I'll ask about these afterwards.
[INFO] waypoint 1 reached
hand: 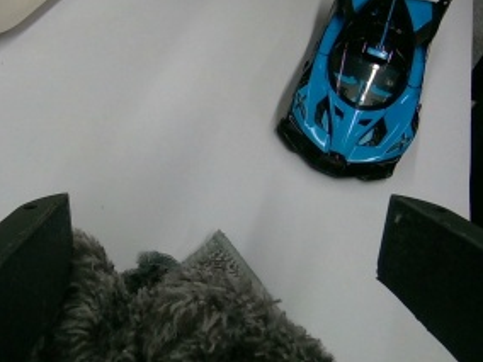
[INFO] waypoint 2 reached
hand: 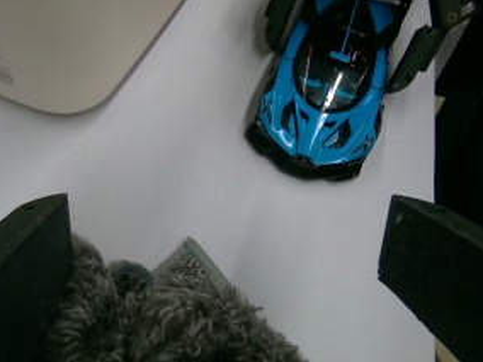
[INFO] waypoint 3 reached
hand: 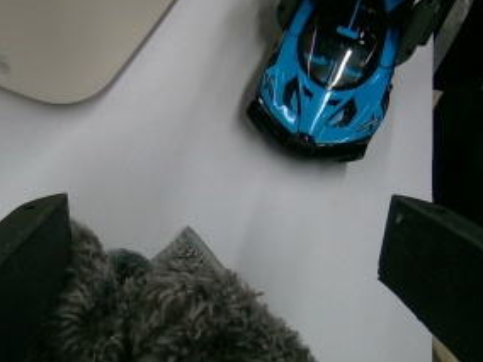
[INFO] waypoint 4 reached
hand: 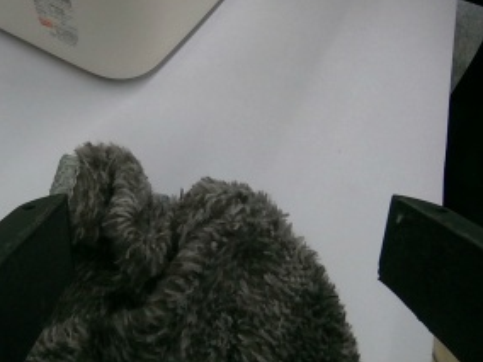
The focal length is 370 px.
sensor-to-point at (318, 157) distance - 9.3 inches
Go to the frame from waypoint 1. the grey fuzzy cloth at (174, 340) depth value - 3.0 inches
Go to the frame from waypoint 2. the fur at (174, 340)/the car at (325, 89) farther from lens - the car
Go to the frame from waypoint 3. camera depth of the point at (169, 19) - 9.9 inches
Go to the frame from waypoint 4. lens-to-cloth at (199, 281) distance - 4.0 inches
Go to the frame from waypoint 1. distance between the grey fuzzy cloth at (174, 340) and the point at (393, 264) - 2.3 inches
